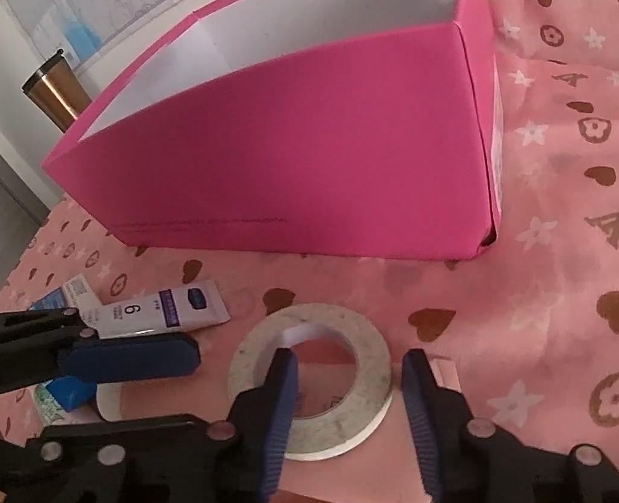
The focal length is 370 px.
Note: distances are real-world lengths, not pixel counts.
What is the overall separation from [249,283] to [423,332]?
4.00 inches

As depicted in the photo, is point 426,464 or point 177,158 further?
point 177,158

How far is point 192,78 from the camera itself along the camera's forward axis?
0.350m

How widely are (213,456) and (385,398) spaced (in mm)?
60

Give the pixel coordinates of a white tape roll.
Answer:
(311, 377)

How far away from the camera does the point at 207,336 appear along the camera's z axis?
191 mm

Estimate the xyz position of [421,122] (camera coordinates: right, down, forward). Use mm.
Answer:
(32, -39, 102)

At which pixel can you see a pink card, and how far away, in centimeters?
(361, 485), 10.3 centimeters

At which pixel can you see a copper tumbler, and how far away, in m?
[51, 94], 0.423 m

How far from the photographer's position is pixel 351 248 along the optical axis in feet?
0.577

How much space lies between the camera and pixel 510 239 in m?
0.144

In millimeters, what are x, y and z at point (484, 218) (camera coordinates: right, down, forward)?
(65, -13, 128)

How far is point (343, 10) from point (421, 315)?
11.42 inches

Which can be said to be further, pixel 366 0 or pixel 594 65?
pixel 366 0

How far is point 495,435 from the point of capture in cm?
6.8

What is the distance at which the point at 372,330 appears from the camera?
0.127 metres

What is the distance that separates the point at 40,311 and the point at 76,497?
0.418 ft

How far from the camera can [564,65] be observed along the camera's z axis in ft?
0.685

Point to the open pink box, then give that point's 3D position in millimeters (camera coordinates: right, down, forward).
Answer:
(302, 178), at (-3, -29, 144)

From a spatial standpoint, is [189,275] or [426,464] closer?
[426,464]

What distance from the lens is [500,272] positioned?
5.43 inches
